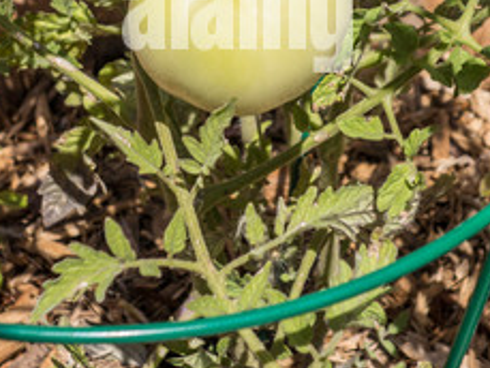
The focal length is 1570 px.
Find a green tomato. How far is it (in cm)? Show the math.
Location: (238, 18)
Endpoints: (127, 16), (349, 18)
Size in the image = √((349 − 127)² + (18 − 16)²) = 222 px
Actual size ≈ 7.8 cm
Depth = focal length × actual size / size in the image = 1570 × 7.8 / 222 = 55.2 cm
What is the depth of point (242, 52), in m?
0.547
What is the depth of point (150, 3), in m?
0.555
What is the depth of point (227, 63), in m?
0.549
